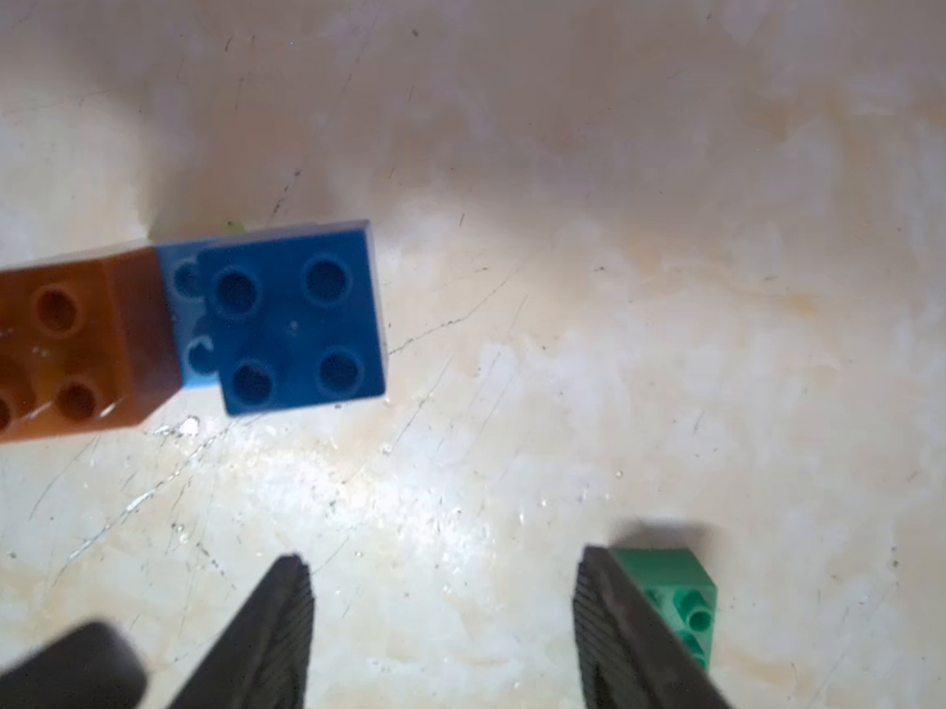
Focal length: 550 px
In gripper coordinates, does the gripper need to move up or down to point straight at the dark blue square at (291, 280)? In the tool frame, pointing straight at the dark blue square at (291, 280) requires the gripper to move up.
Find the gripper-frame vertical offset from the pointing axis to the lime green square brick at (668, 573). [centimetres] In the gripper frame, the vertical correction needed to align with the lime green square brick at (668, 573) is 7.9 centimetres down.
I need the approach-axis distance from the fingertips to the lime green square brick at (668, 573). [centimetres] The lime green square brick at (668, 573) is 6.6 centimetres ahead.
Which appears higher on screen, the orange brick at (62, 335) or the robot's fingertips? The orange brick at (62, 335) is higher in the camera image.
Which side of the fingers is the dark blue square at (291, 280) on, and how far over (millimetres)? Roughly 26 millimetres left.
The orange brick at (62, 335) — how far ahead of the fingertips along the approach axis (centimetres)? Roughly 2.3 centimetres ahead of the tips.
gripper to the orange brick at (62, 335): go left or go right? Left, as far as I can tell.
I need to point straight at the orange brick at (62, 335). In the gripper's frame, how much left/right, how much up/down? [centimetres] The alignment correction needed for the orange brick at (62, 335) in the gripper frame is 6.9 centimetres left and 3.5 centimetres up.
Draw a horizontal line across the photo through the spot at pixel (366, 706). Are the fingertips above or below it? The fingertips appear above the spot at pixel (366, 706) in the photo.
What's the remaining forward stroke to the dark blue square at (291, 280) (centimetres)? Around 2.7 centimetres to go.
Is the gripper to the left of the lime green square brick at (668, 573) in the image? Yes
